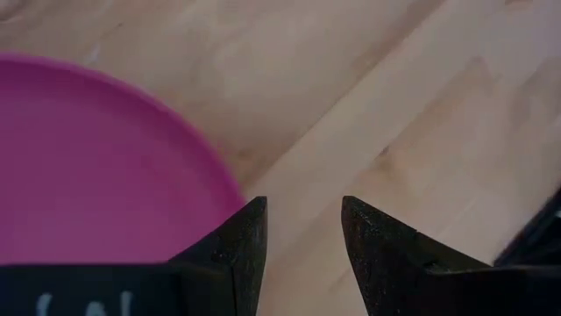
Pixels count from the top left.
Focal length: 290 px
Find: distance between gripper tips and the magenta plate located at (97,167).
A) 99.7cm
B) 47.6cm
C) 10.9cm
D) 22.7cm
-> C
